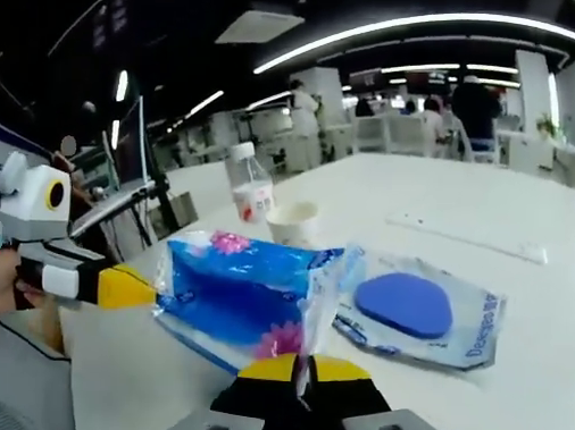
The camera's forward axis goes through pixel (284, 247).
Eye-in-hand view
Query: I need the 3D location of the bottle in the camera's coordinate frame (x right, y down, z forward). What is it in inches?
Result: (-2.5, -3.6, 12.7)
Query: Please provide the camera-relative position of the blue flowered tissue pack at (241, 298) as an (x, y, z) triple in inches, using the convention x right, y down, z forward.
Result: (-1.4, 1.3, 5.9)
